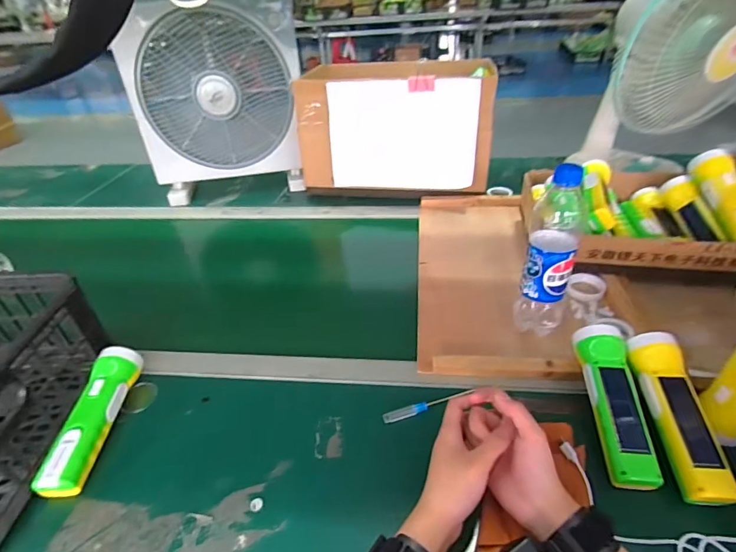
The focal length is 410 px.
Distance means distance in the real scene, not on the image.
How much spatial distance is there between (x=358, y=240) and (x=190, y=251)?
0.503 meters

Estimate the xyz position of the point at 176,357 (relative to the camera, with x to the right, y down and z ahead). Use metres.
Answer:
(-0.271, 0.116, 0.582)

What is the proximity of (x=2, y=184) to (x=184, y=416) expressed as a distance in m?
1.155

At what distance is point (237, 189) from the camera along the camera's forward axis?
1044mm

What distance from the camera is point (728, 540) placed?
1.137 feet

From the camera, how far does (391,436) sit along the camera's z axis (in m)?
0.463

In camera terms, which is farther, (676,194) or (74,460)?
(676,194)

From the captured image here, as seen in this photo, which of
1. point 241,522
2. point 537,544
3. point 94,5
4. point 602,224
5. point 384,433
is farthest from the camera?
point 602,224

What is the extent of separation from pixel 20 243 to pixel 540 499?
4.889ft

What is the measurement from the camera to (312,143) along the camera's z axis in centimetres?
91.2

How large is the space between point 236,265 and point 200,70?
51.3 cm

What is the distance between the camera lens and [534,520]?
0.348m

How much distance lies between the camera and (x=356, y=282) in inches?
41.96

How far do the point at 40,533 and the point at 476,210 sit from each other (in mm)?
830

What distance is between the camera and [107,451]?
1.570ft

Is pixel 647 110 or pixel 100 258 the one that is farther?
pixel 100 258

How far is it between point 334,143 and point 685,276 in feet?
2.243

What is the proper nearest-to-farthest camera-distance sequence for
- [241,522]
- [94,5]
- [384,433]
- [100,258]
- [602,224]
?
[94,5], [241,522], [384,433], [602,224], [100,258]

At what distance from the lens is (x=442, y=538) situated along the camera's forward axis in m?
0.342

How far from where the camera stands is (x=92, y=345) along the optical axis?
0.538 metres

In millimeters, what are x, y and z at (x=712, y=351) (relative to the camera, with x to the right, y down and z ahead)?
(444, 98, 530)

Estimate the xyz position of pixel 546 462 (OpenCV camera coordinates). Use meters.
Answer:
(0.158, 0.165, 0.363)

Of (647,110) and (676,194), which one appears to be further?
(647,110)
